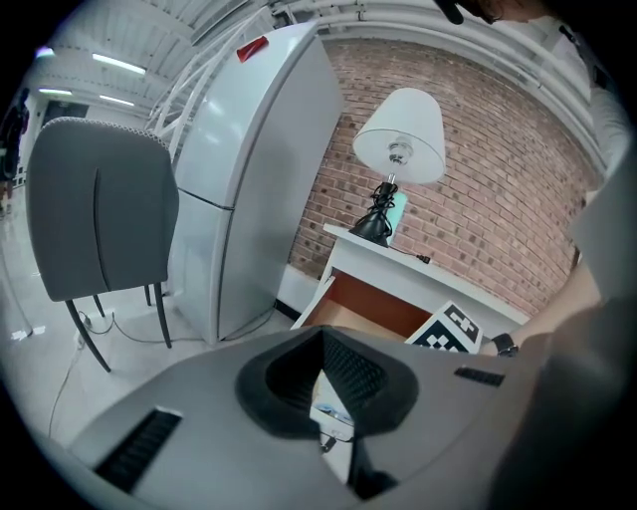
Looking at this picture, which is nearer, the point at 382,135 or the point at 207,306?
the point at 382,135

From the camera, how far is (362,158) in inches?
12.62

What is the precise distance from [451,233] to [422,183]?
594 mm

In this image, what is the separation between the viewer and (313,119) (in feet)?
1.826

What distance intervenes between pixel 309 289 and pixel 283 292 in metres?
0.210

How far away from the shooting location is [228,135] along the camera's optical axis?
0.364 meters

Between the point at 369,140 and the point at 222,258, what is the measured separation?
559mm

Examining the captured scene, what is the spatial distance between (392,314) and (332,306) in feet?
0.561

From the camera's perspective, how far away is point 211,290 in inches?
19.00

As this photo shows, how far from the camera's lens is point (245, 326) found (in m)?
0.799

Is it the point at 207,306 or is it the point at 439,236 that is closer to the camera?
the point at 207,306

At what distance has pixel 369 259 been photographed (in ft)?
1.064

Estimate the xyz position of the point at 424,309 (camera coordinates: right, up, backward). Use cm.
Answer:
(24.8, -13.0, -29.8)

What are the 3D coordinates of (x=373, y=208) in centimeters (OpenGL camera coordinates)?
(12.0, 9.9, -30.9)

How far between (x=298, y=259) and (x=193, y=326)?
2.398 ft

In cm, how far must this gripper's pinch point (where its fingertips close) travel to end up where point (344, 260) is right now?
24.7

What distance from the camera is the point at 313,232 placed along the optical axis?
3.129 ft

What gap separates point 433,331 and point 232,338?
89.7cm

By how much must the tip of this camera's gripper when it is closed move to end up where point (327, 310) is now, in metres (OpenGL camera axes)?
(0.019, -0.111, -0.310)

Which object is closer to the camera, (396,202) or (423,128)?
(423,128)

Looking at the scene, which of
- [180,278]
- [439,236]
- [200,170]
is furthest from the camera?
[439,236]

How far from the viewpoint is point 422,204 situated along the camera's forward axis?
2.319 ft

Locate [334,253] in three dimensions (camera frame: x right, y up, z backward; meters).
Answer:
(0.039, 0.001, -0.356)

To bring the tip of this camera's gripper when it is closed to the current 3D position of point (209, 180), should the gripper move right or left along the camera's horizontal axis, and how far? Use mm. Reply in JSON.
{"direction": "left", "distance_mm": 372}

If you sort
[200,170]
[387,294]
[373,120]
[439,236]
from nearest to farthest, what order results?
[373,120], [387,294], [200,170], [439,236]

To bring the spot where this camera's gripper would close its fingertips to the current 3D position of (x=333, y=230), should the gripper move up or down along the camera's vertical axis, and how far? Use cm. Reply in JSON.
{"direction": "up", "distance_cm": 9.9}

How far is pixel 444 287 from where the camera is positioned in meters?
0.271
